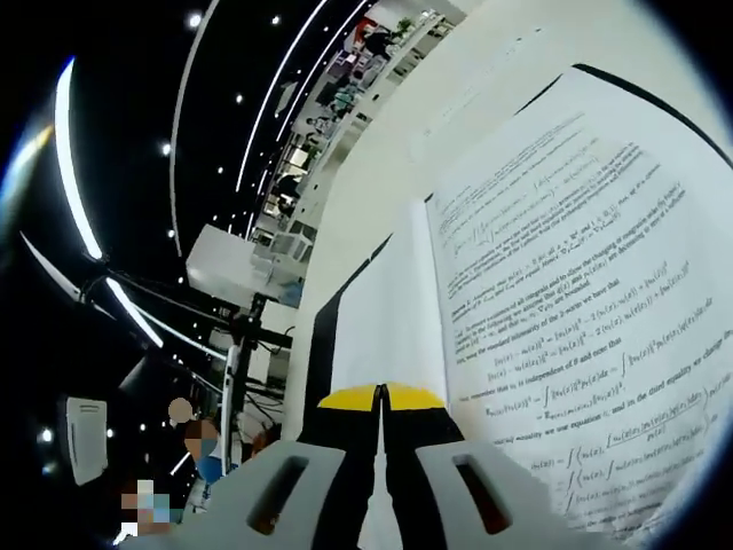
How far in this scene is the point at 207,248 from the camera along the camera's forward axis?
3.72 m

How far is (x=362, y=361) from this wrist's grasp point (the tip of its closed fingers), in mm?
91

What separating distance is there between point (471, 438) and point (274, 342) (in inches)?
23.51

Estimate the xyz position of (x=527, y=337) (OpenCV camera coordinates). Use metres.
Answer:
(0.063, 0.024, 0.085)

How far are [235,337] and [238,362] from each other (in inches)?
3.52

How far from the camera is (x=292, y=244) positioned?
305.8 centimetres

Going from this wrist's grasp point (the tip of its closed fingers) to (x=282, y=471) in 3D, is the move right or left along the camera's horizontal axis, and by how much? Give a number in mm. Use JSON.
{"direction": "left", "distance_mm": 28}

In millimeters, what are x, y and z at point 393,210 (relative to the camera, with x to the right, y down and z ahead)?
(21, -84, 283)

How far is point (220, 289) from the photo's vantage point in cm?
398.3

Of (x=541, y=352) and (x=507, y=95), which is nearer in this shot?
(x=541, y=352)

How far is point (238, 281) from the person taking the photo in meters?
3.82

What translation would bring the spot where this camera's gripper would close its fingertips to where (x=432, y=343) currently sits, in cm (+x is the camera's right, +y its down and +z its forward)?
(2.9, -2.4, 1.2)

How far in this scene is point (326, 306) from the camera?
37.9 cm

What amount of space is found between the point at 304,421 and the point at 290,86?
6.94 meters

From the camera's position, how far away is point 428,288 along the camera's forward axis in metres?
0.16

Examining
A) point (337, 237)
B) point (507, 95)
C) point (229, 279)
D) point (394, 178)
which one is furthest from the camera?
point (229, 279)

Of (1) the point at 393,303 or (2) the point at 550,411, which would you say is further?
(1) the point at 393,303

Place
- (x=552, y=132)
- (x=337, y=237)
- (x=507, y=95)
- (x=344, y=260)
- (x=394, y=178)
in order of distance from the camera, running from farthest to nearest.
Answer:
(x=337, y=237) → (x=344, y=260) → (x=394, y=178) → (x=507, y=95) → (x=552, y=132)

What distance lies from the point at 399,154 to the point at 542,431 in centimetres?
38.4

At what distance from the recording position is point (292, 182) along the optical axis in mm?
4243

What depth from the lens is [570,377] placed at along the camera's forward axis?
0.06 meters

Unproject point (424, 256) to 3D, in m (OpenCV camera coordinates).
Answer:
(0.035, -0.018, 0.175)

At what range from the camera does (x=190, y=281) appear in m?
3.80

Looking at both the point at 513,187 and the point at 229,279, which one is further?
the point at 229,279

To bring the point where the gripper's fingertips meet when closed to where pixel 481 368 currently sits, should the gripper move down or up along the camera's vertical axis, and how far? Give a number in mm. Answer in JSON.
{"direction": "up", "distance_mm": 20}

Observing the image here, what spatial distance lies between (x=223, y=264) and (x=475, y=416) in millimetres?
4640

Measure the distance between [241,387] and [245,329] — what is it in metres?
0.14
